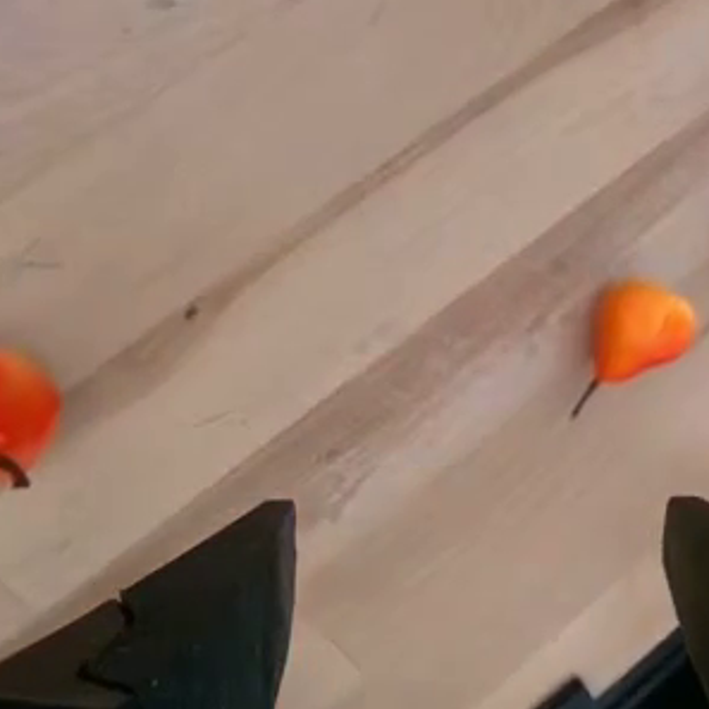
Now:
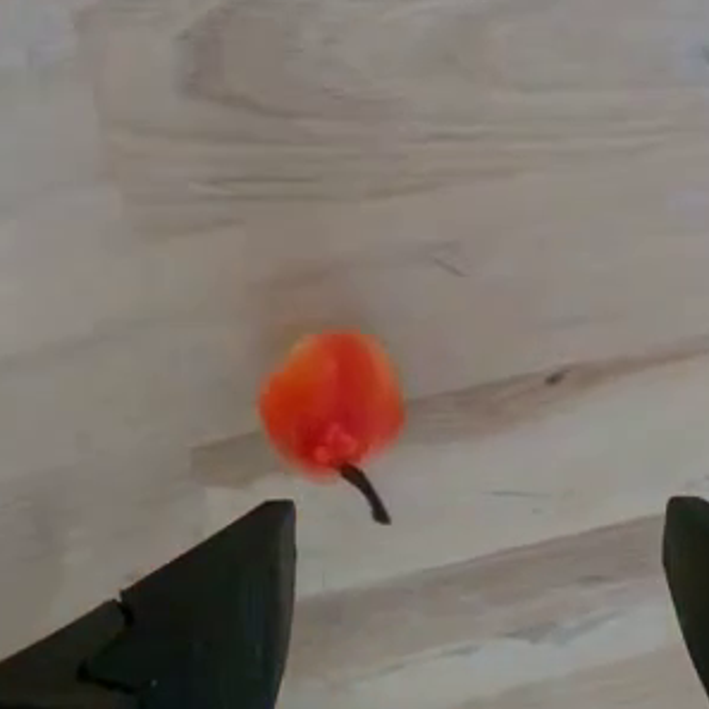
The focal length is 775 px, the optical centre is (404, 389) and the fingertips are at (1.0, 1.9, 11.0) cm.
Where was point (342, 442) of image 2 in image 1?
out of view
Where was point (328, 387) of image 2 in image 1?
out of view
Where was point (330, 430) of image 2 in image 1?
out of view
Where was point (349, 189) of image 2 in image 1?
out of view
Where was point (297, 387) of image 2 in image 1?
out of view
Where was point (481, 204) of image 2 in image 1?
[36, 203]
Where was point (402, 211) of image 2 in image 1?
out of view
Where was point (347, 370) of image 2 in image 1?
out of view
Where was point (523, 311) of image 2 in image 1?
[129, 271]
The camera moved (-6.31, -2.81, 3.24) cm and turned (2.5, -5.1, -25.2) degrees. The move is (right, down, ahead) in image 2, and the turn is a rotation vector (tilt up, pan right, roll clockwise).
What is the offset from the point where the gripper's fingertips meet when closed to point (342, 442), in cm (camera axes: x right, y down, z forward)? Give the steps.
Same point in image 1: out of view, so can't triangulate
Estimated depth ≈ 14.4 cm
Right of the camera = (x - centre x) × depth / focal length = (342 - 404) × 14.4 / 775 = -1.2 cm
Down from the camera = (y - centre y) × depth / focal length = (442 - 389) × 14.4 / 775 = 1.0 cm
From the fingertips = (right, down, depth) - fingertips = (-1.2, 1.0, 14.4) - (1.0, 1.9, 11.0) = (-2.2, -0.9, 3.4) cm
Would the fingertips close on that exact spot? no
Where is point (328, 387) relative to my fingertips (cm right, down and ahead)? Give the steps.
Same point in image 1: out of view, so can't triangulate
Estimated depth ≈ 14.9 cm
Right of the camera = (x - centre x) × depth / focal length = (328 - 404) × 14.9 / 775 = -1.5 cm
Down from the camera = (y - centre y) × depth / focal length = (387 - 389) × 14.9 / 775 = 0.0 cm
From the fingertips = (right, down, depth) - fingertips = (-1.5, 0.0, 14.9) - (1.0, 1.9, 11.0) = (-2.5, -1.9, 3.9) cm
Would the fingertips close on that exact spot? no
